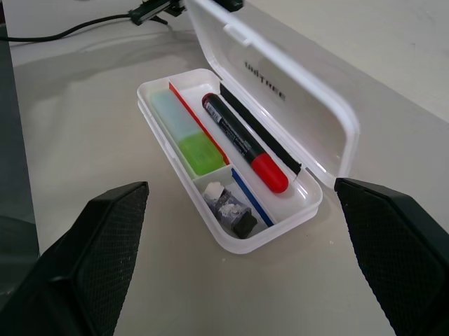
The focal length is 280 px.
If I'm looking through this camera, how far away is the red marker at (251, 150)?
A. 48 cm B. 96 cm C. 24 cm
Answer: C.
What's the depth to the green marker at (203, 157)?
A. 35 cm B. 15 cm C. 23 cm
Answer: C.
